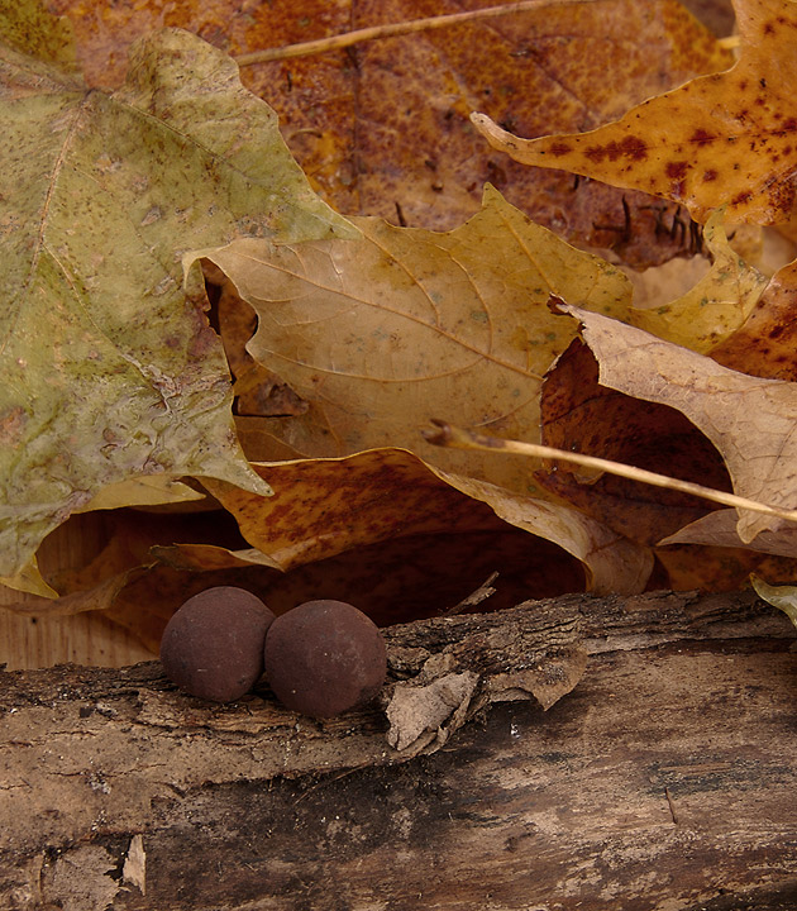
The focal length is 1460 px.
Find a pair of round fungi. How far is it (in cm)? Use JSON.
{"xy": [277, 647], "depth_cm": 24.3}
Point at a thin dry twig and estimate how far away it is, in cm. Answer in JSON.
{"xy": [473, 596], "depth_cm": 27.3}
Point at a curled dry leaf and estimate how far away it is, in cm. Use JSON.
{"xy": [411, 510], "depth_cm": 28.7}
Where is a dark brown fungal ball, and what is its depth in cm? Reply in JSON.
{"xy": [324, 658], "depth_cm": 24.0}
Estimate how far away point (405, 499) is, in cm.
28.4
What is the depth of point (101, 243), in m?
0.27
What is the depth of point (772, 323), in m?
0.28
